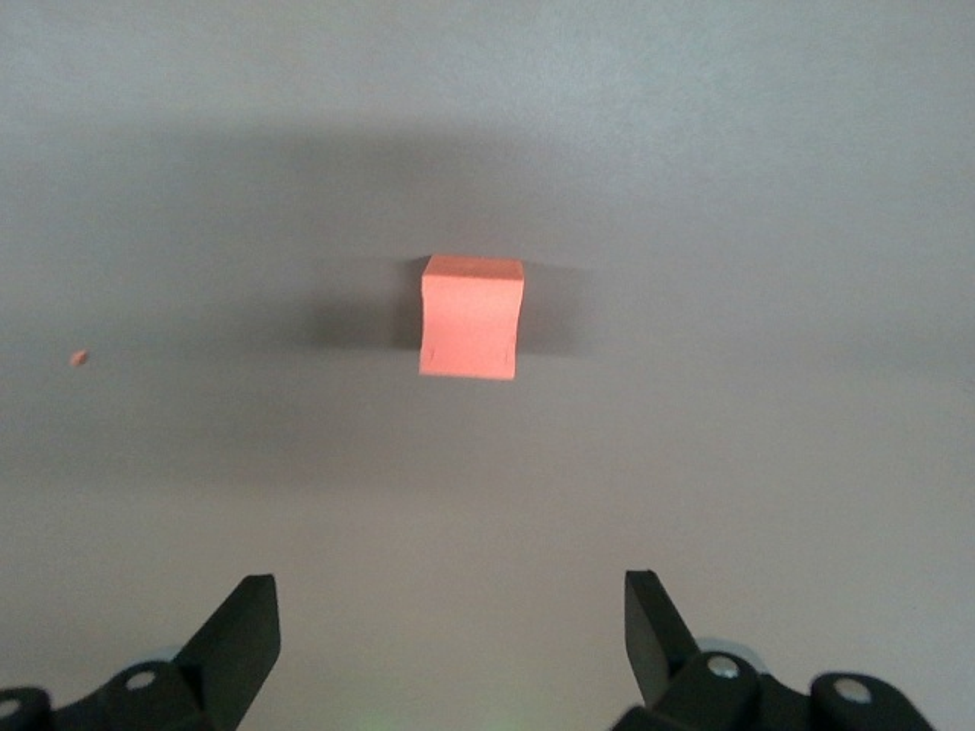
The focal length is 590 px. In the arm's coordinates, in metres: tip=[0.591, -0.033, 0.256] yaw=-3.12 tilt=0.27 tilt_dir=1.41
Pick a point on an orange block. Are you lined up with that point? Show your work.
Orange block: pixel (473, 296)
Where the gripper would land: (486, 335)
Gap right in the image ≈ -0.008 m
Gap up in the image ≈ 0.024 m
Image right, in the arm's axes = (cos(yaw), sin(yaw)) = (cos(-3.12), sin(-3.12)) = (-1.000, -0.022)
Image up, in the arm's axes = (-sin(yaw), cos(yaw)) = (0.022, -1.000)
Move = gap right * image right + gap up * image up = -0.008 * (-1.000, -0.022) + 0.024 * (0.022, -1.000) = (0.009, -0.024) m
New position = tip + move = (0.591, -0.033) + (0.009, -0.024) = (0.600, -0.057) m
Length of the move = sqrt(0.009^2 + (-0.024)^2) = 0.026 m
Lined up (within 0.02 m)? 0.026 >= 0.02, so no
